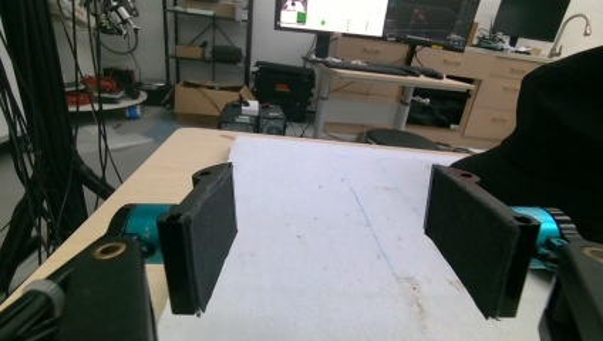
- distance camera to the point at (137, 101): 251.8 centimeters
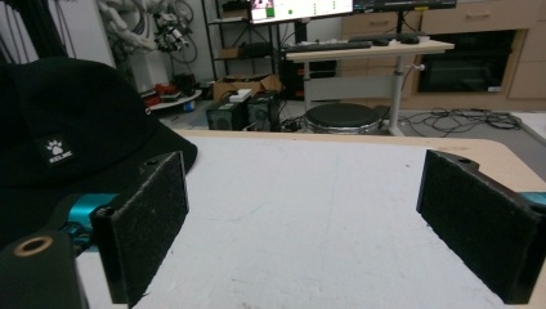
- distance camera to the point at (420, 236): 23.5 centimeters
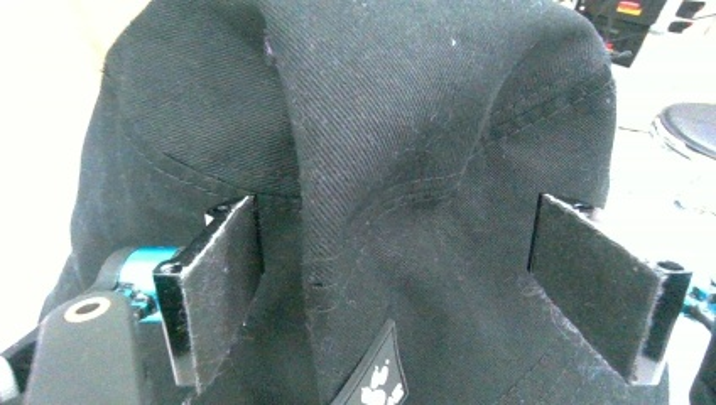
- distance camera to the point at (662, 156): 81.2 centimeters
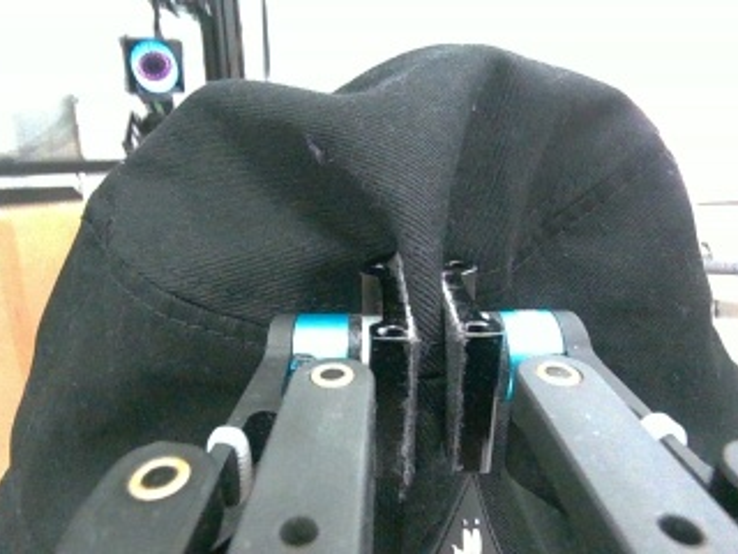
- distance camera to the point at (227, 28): 132.6 centimeters
